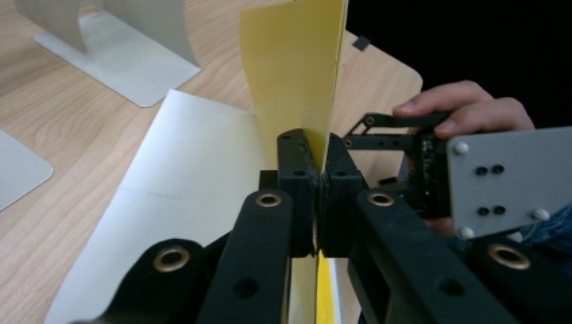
How far is the white page near (176,196) from where the picture was taken? I need it in cm. Just the number. 23.0
Find the depth of point (390,89). I need it in cm. Just the number. 43.6
Guess how far point (159,95) is from the lens. I need it in cm. Just the number. 28.4
Find the distance between point (408,149) and the camera. I need it in cm. Just the number. 20.8
